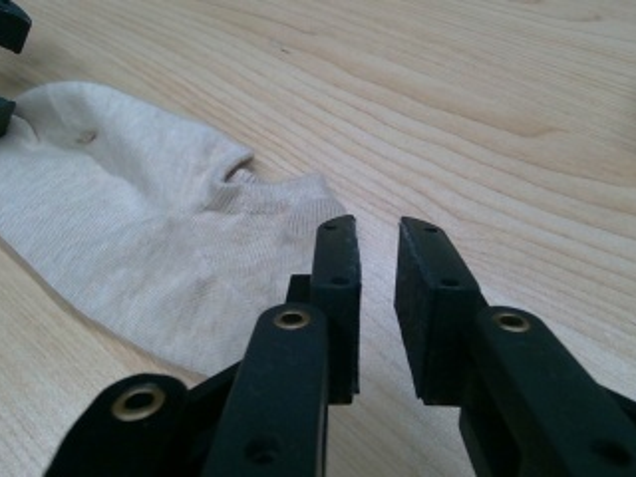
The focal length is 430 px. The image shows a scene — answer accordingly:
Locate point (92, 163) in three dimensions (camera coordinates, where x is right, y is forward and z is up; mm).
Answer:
(-93, 182, 31)

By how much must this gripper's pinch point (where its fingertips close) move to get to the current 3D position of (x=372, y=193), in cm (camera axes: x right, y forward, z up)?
(0.6, 5.3, 2.3)

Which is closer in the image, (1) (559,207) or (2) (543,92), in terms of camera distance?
(1) (559,207)

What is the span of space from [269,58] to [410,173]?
105mm

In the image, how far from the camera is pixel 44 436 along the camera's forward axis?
125 millimetres

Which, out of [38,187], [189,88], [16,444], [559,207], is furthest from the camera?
[189,88]

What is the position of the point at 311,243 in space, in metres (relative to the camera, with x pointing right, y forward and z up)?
(-0.002, 0.145, -0.002)

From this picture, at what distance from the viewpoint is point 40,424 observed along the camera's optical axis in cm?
12.7

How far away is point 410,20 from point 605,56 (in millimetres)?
99

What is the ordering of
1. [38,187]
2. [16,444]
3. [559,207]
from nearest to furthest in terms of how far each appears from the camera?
[16,444] < [559,207] < [38,187]

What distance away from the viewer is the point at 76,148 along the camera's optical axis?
187 millimetres

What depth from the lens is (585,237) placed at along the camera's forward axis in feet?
0.472

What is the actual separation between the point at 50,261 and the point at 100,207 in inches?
1.00

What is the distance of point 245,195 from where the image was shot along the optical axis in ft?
0.530

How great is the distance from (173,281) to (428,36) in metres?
0.177

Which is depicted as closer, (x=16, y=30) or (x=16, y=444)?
(x=16, y=444)

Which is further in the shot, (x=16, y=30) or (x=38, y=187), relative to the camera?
(x=16, y=30)

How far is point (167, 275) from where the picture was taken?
147 mm

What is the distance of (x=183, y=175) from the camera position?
0.166 metres

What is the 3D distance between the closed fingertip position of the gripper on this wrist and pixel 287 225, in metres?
0.049

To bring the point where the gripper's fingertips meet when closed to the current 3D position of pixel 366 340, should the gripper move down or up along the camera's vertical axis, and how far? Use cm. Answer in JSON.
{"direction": "down", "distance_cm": 2.5}

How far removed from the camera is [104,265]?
0.152 meters

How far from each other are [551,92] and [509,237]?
0.284 feet

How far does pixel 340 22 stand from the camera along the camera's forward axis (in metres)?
0.236

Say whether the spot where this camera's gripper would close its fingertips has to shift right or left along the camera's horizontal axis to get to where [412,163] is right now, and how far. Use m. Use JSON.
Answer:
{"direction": "right", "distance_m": 0.023}

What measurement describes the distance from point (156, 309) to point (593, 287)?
14.0cm

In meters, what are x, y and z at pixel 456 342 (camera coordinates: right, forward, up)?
(0.023, 0.071, -0.017)
